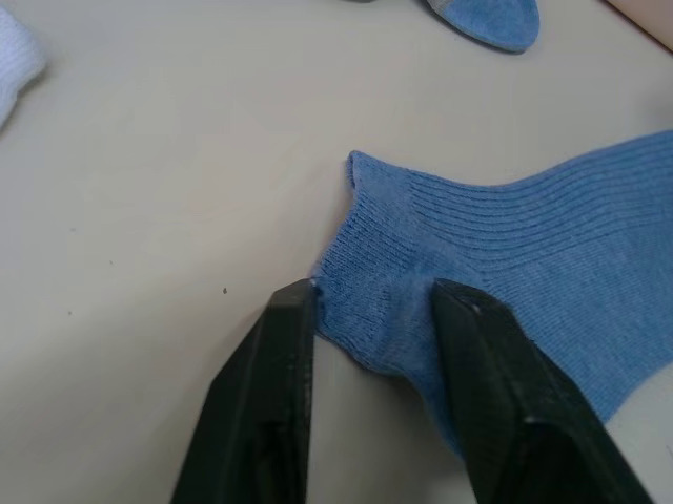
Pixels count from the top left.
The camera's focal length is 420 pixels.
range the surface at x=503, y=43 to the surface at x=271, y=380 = 22.2 centimeters
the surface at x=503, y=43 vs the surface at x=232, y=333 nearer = The surface at x=232, y=333
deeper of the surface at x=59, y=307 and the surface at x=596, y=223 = The surface at x=596, y=223
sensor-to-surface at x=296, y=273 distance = 10.9 centimeters
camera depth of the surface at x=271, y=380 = 6.4 centimeters
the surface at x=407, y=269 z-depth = 10.5 centimeters
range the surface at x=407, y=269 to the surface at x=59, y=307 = 8.1 centimeters
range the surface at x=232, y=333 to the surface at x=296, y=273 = 2.2 centimeters
